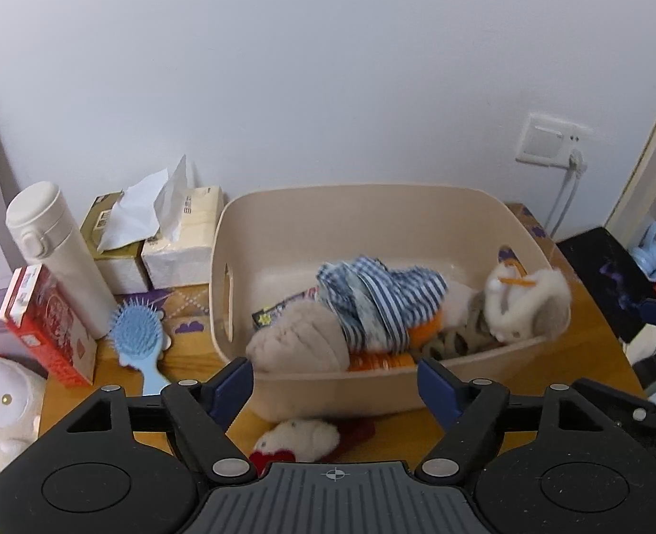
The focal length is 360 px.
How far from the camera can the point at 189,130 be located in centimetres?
42.7

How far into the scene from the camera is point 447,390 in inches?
4.29

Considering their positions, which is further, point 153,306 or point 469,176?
point 469,176

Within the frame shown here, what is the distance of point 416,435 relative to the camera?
0.963 feet

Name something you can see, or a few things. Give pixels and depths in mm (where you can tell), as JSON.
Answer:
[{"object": "red box", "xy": [47, 325], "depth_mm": 240}, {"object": "white flask", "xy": [57, 253], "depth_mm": 252}, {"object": "white fluffy toy", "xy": [528, 301], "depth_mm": 236}, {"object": "blue hairbrush", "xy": [140, 344], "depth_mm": 319}, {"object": "blue striped cloth", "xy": [380, 296]}, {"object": "beige plastic bin", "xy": [433, 215], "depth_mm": 397}]

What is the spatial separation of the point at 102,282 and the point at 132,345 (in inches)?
3.04

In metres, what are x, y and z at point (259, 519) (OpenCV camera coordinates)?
(-0.012, 0.041, 0.047)

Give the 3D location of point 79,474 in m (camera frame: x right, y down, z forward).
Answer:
(-0.052, 0.040, 0.051)

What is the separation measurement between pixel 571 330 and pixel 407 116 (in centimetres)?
36.5

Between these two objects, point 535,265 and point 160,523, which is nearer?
point 160,523

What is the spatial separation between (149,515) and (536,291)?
0.267m

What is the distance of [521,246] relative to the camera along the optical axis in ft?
1.111

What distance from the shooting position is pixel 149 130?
397 millimetres

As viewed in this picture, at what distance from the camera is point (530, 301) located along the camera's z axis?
0.770 feet

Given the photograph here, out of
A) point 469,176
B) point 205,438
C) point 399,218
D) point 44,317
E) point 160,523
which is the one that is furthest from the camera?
point 469,176

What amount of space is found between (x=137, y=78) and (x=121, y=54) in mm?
41

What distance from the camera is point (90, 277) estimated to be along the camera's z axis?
30.3 centimetres

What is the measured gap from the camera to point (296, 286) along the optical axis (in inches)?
16.23
